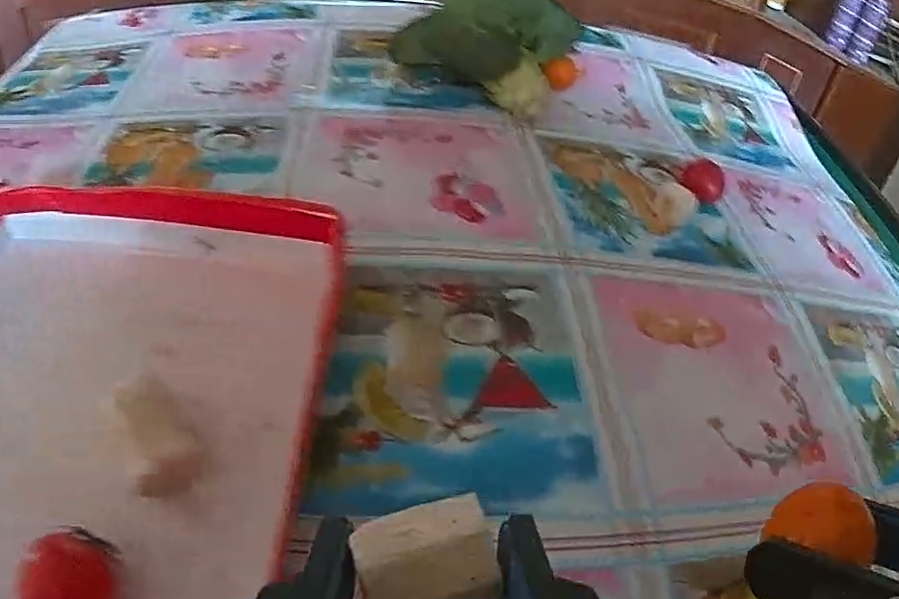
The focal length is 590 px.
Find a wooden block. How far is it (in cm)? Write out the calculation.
Pixel: (429, 567)
Endpoints: (360, 582), (494, 548)
Span in the image = √((494 − 360)² + (582 − 548)²) = 138 px
Physical span ≈ 2.4 cm
Depth = focal length × physical span ÷ span in the image = 590 × 2.4 ÷ 138 = 10.3 cm
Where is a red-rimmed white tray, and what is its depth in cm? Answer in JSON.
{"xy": [65, 294], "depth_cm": 23.7}
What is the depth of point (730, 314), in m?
0.287
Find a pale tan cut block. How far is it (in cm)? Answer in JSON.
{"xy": [167, 455], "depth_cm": 17.5}
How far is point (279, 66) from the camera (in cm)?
40.2
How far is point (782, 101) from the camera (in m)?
0.484
